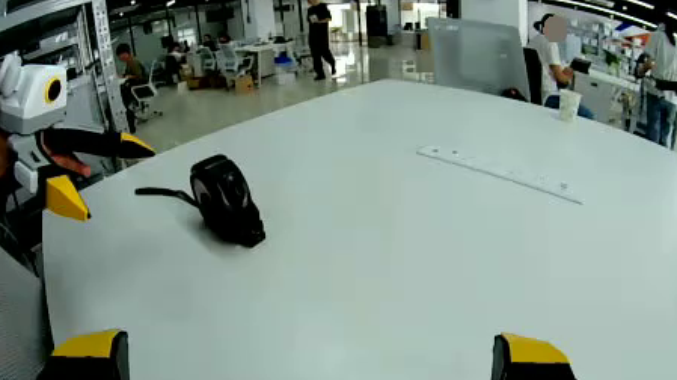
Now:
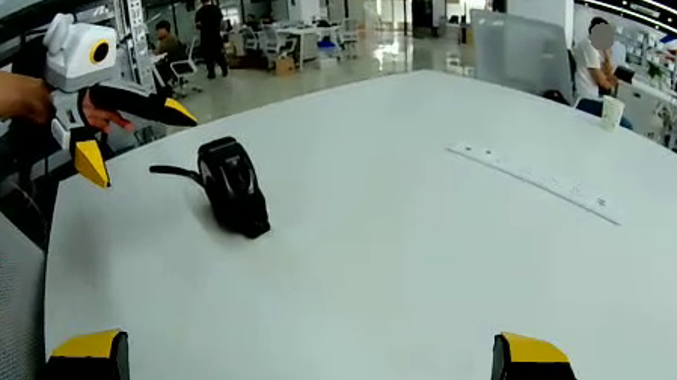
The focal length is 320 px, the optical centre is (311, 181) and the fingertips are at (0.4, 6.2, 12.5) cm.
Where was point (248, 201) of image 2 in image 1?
[243, 213]
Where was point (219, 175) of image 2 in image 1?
[215, 191]
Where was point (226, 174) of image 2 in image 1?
[223, 189]
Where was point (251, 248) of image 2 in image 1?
[247, 259]
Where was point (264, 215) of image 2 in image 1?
[260, 225]
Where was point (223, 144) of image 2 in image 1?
[216, 161]
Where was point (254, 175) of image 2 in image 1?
[247, 189]
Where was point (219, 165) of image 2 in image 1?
[215, 181]
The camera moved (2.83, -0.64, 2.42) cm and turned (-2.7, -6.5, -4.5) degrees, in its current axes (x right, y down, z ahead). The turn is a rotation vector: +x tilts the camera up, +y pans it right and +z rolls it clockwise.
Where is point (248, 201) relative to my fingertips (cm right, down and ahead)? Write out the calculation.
Same point in image 1: (243, 213)
Lens distortion: small
Corrected for the turn = (243, 213) rotated by (2.7, 6.5, 4.5) degrees = (279, 193)
Disparity in x = 279 − 248 = 31 px
Pixels from centre = 279 − 311 = -32 px
Depth = (focal length × move right − pixels from centre × move ahead) ÷ disparity = (320 × 2.83 − (-32) × 2.42) ÷ 31 = (905.6 − (-77.44)) ÷ 31 = 983.04 ÷ 31 = 31.7 cm
Right of the camera ≈ -6.4 cm
Down from the camera ≈ 2.0 cm
Offset = (right, down, depth) − fingertips = (-6.4, 2.0, 31.7) − (0.4, 6.2, 12.5) = (-6.8, -4.2, 19.2) cm
Would the fingertips close on that exact spot? no
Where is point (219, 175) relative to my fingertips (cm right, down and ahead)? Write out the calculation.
Same point in image 1: (215, 191)
Lens distortion: small
Corrected for the turn = (215, 191) rotated by (2.7, 6.5, 4.5) degrees = (253, 170)
Disparity in x = 253 − 219 = 34 px
Pixels from centre = 253 − 311 = -58 px
Depth = (focal length × move right − pixels from centre × move ahead) ÷ disparity = (320 × 2.83 − (-58) × 2.42) ÷ 34 = (905.6 − (-140.36)) ÷ 34 = 1045.96 ÷ 34 = 30.8 cm
Right of the camera ≈ -9.1 cm
Down from the camera ≈ -0.5 cm
Offset = (right, down, depth) − fingertips = (-9.1, -0.5, 30.8) − (0.4, 6.2, 12.5) = (-9.5, -6.7, 18.3) cm
Would the fingertips close on that exact spot? no
